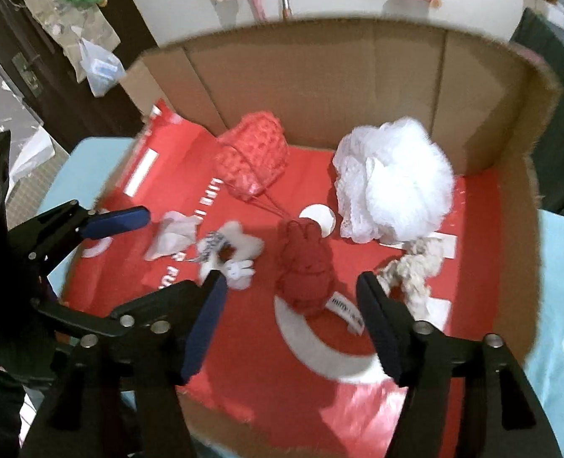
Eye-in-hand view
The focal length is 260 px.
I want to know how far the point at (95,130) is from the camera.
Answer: Around 1001 millimeters.
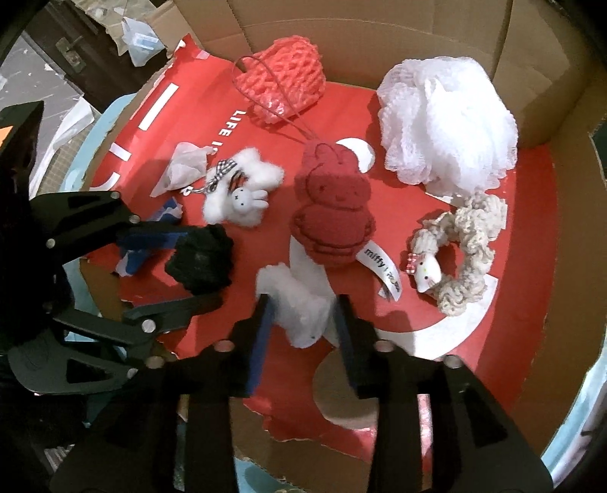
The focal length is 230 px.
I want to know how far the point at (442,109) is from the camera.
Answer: Around 83 millimeters.
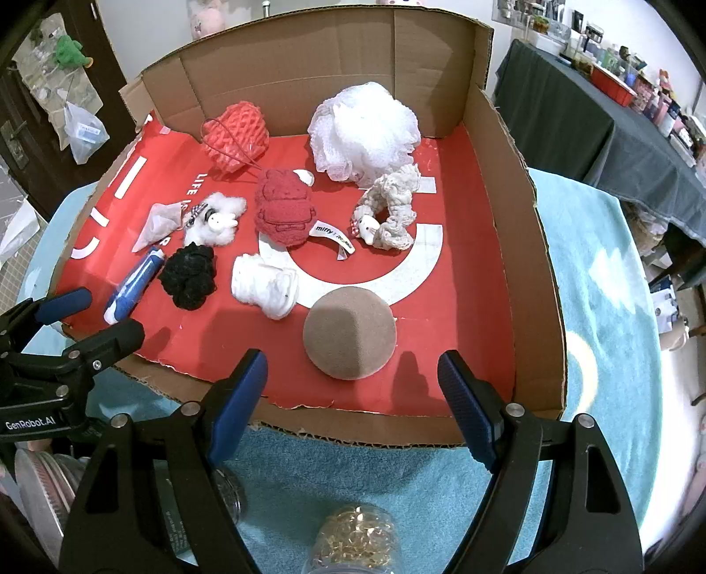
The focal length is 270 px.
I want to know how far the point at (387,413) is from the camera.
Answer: Around 133 millimeters.
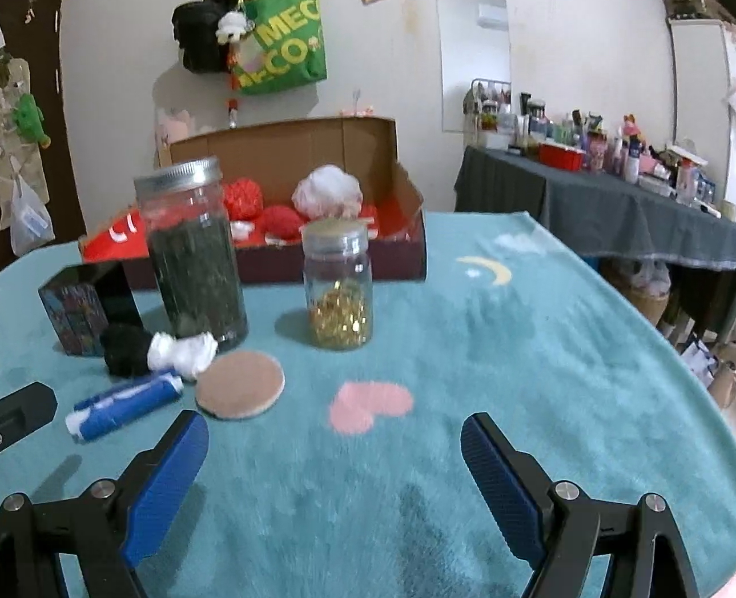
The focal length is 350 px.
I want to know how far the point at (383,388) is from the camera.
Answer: Around 197 millimeters.
